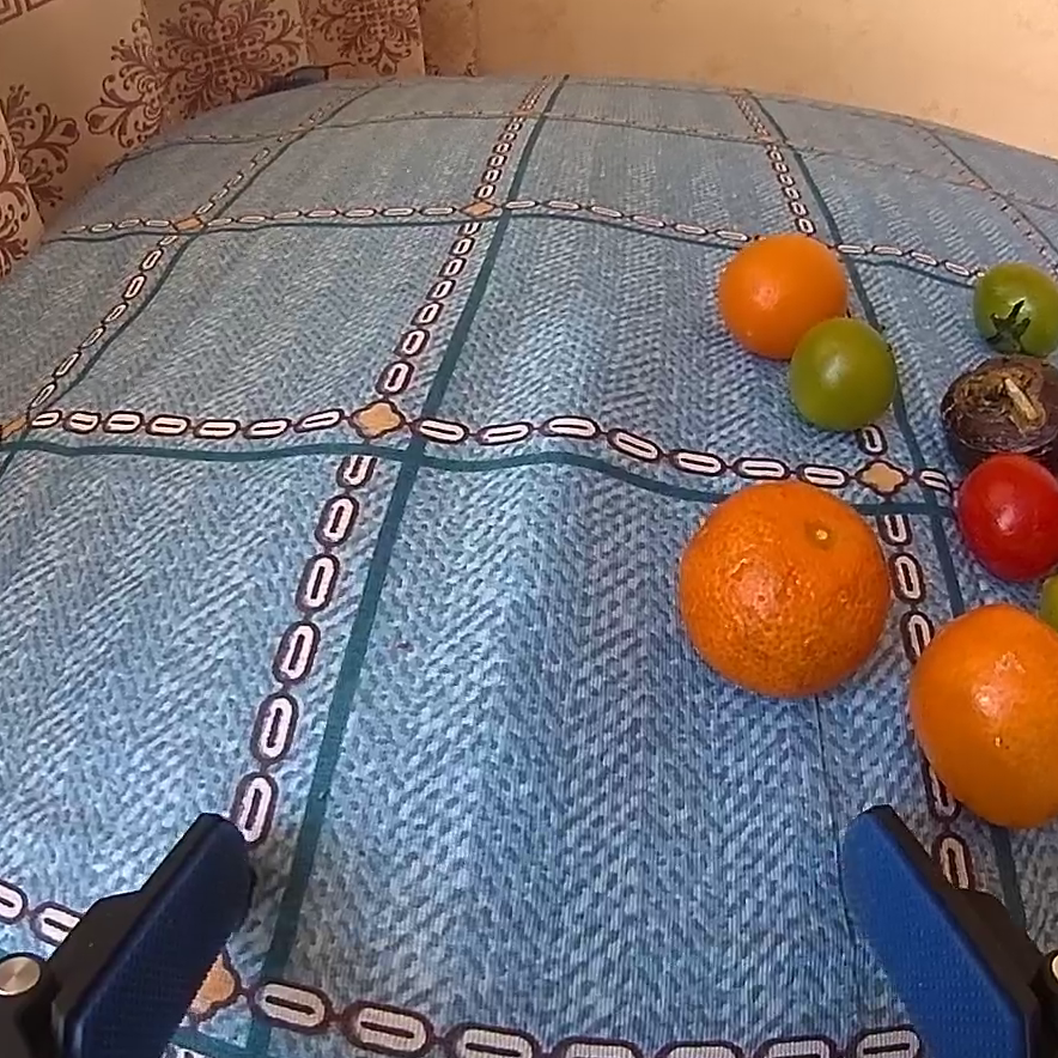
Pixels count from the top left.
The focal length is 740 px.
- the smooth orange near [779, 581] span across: 4 cm
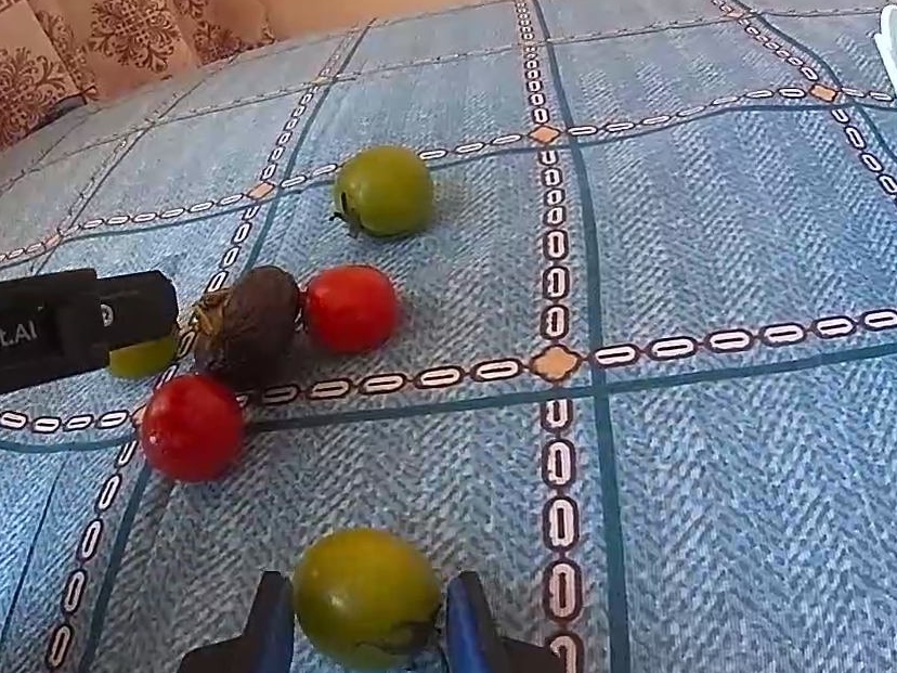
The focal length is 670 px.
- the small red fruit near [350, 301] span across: 3 cm
